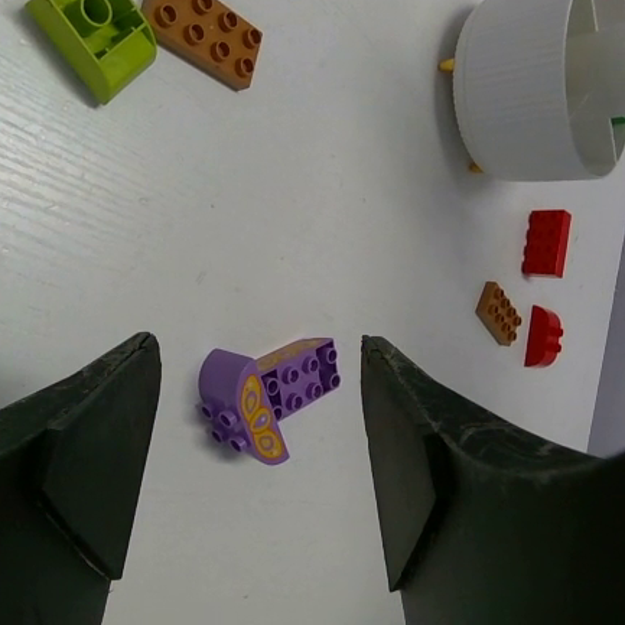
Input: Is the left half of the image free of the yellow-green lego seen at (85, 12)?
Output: no
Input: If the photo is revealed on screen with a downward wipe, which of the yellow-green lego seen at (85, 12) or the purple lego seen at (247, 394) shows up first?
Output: the yellow-green lego
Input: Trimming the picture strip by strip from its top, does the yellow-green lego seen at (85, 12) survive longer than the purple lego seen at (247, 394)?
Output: no
